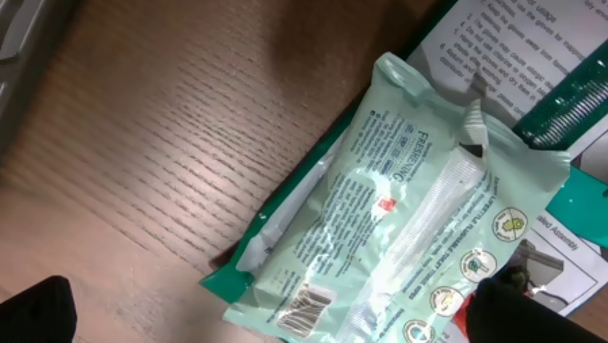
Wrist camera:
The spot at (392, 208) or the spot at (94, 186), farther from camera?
the spot at (94, 186)
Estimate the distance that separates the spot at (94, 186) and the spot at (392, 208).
about 14.2 centimeters
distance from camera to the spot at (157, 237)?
about 21.7 centimeters
